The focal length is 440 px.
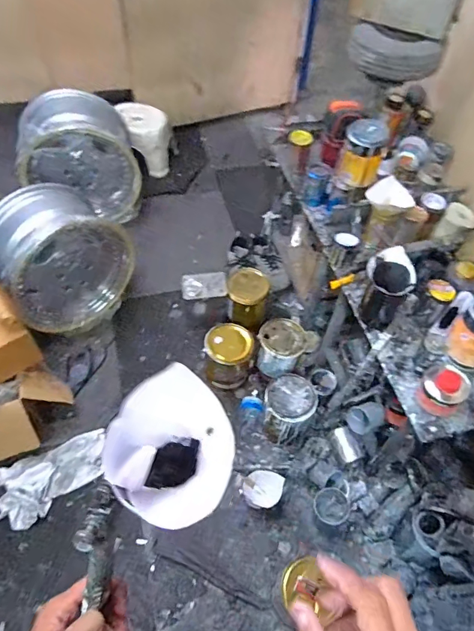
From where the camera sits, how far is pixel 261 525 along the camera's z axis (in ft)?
4.279

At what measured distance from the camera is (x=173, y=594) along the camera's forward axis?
118.0cm

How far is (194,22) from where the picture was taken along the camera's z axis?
7.084ft

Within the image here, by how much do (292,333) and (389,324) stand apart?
0.432 meters

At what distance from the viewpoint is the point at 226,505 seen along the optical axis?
1.341 metres

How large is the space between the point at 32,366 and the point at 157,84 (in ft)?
5.198

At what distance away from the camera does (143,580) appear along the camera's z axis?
1201 mm

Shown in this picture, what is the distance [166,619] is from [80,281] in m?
1.084

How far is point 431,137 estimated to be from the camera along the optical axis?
1.433 metres

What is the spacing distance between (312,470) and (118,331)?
88.6 centimetres

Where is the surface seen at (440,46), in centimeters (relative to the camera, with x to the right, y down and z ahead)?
(50.0, -65.5, 111.9)

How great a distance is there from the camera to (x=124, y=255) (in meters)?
1.623

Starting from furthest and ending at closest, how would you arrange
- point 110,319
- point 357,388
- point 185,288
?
1. point 110,319
2. point 185,288
3. point 357,388

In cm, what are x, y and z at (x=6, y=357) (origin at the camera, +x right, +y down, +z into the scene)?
(-65.9, 12.7, 128.4)

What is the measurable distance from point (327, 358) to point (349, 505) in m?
0.506

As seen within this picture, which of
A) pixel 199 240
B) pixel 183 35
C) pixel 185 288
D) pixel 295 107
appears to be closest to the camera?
pixel 185 288

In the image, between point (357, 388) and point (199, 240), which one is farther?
point (199, 240)

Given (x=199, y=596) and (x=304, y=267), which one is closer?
(x=199, y=596)

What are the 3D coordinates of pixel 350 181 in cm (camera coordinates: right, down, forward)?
(31.2, -36.1, 122.6)

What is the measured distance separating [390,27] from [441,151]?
1.332 ft

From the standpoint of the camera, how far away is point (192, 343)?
164.3cm

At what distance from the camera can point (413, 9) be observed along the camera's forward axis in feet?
3.546

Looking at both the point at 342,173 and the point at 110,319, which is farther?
the point at 110,319
